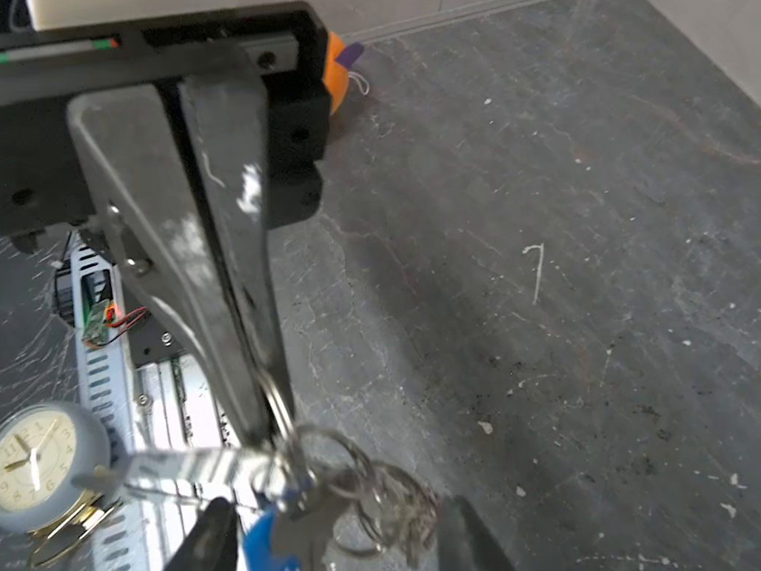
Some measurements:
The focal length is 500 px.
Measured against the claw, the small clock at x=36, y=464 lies left.
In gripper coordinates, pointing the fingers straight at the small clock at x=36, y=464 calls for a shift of 22.2cm left and 22.3cm down.
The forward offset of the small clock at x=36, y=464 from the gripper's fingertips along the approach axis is 19.9cm.
